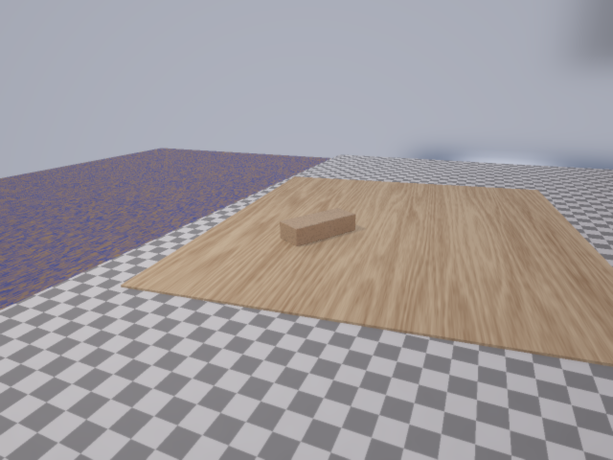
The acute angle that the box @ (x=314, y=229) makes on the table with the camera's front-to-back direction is 54°.
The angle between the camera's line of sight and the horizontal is 20°.
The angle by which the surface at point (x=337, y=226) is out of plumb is 0°.
